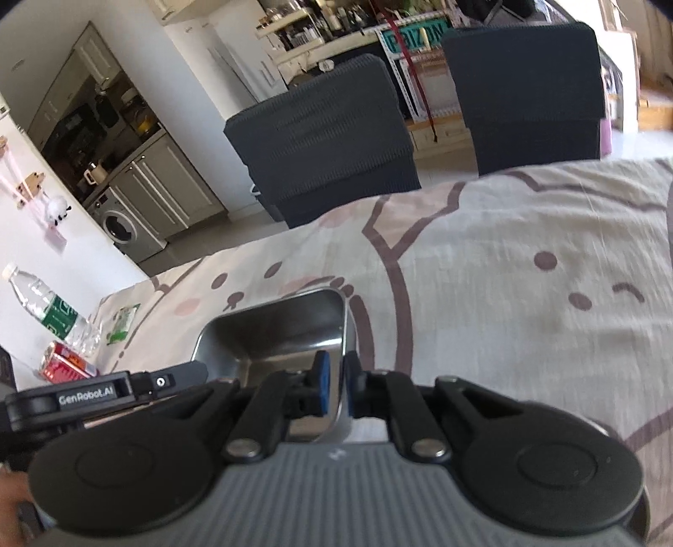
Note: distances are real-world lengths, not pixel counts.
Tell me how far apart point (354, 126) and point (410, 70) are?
1104 mm

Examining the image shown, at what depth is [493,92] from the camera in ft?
1.769

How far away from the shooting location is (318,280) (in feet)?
0.960

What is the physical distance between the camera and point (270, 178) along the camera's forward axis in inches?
28.01

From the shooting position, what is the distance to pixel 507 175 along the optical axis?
0.899ft

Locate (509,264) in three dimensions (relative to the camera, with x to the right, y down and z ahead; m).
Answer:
(0.133, -0.017, 0.216)

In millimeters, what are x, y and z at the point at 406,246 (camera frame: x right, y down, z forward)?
(61, -35, 273)

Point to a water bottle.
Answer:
(51, 312)

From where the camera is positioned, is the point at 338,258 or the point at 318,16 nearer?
the point at 338,258

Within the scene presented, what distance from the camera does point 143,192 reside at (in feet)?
7.015

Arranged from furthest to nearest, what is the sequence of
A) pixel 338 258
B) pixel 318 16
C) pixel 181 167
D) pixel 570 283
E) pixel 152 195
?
1. pixel 152 195
2. pixel 181 167
3. pixel 318 16
4. pixel 338 258
5. pixel 570 283

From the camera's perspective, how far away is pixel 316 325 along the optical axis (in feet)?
0.671

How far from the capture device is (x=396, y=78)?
1.380 m

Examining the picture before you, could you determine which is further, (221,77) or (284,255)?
(221,77)

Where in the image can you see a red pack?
(67,366)

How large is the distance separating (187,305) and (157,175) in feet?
7.222

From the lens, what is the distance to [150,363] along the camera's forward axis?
332 millimetres

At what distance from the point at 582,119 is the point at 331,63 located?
1381 mm

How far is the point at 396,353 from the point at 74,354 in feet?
1.507
